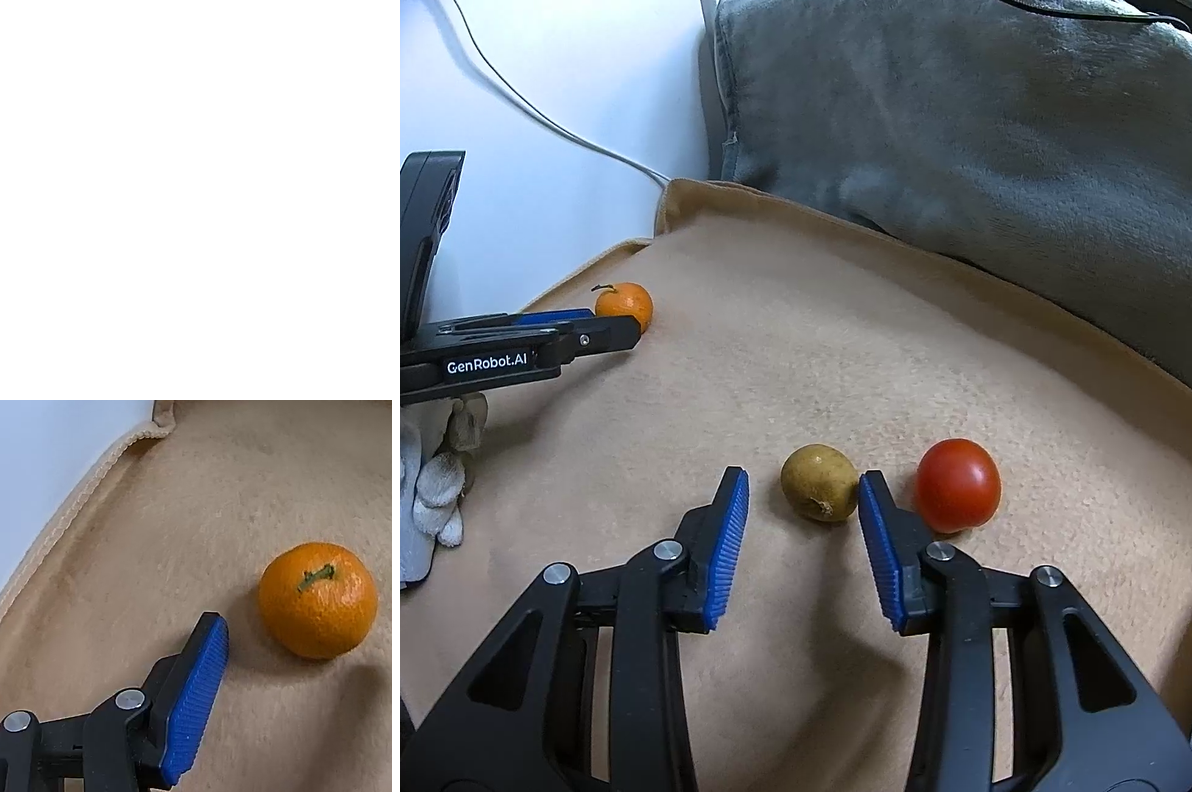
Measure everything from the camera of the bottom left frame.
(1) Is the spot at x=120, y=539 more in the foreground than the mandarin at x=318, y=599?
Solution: no
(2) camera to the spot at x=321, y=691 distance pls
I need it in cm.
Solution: It's roughly 12.1 cm from the lens.
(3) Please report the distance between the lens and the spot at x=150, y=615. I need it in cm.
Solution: It's about 13.5 cm away.
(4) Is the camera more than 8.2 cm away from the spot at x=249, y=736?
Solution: yes
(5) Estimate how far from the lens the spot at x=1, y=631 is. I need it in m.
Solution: Maybe 0.127 m.
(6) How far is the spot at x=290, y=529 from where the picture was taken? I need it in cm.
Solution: About 14.9 cm from the camera.
